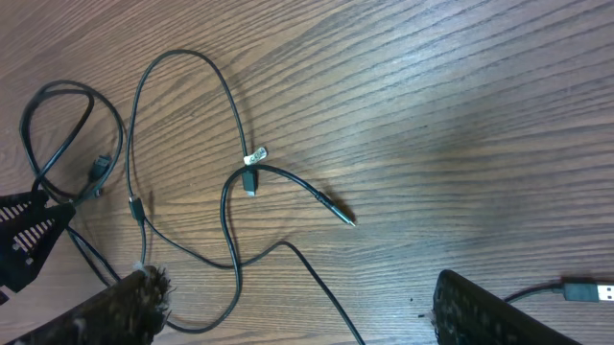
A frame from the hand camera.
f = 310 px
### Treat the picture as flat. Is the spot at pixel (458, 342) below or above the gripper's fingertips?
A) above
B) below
B) below

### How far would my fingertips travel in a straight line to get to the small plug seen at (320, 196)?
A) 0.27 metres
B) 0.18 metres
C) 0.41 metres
B) 0.18 metres

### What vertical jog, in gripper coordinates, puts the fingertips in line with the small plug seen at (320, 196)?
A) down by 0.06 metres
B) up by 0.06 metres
A) down by 0.06 metres

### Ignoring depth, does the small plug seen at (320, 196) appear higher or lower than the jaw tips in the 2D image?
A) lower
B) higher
B) higher

